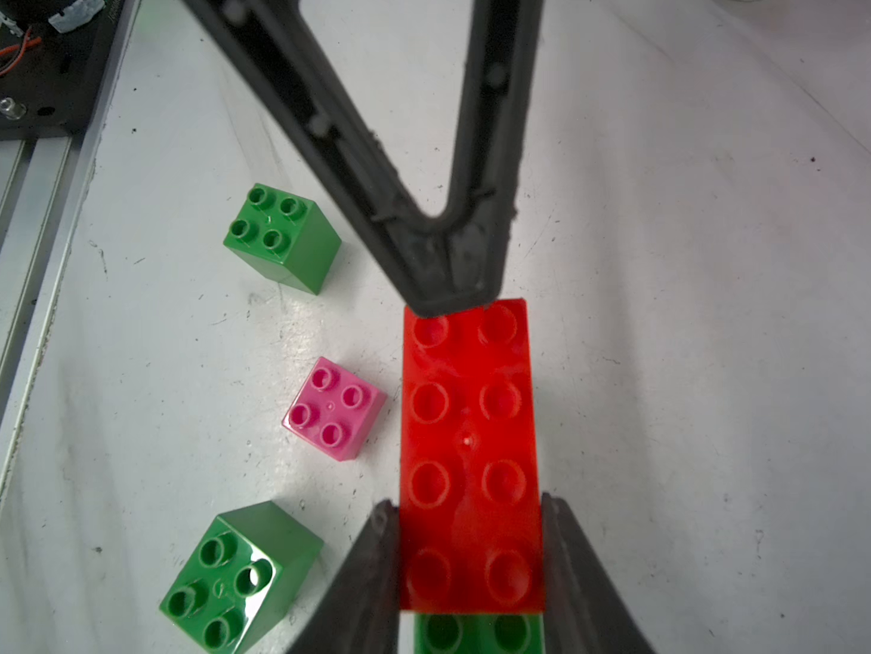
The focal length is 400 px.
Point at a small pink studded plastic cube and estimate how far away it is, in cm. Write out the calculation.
Location: (331, 416)
Endpoints: (300, 391), (369, 431)
Size in the image = sqrt((369 - 300)**2 + (431 - 391)**2) = 80 px
Real size ~ 3.4 cm
Distance from the camera = focal length * real size / size in the image = 400 * 3.4 / 80 = 17.0 cm
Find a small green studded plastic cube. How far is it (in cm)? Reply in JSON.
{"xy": [283, 237], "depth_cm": 17.5}
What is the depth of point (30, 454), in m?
0.189
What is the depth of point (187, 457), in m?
0.187
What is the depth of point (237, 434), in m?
0.189
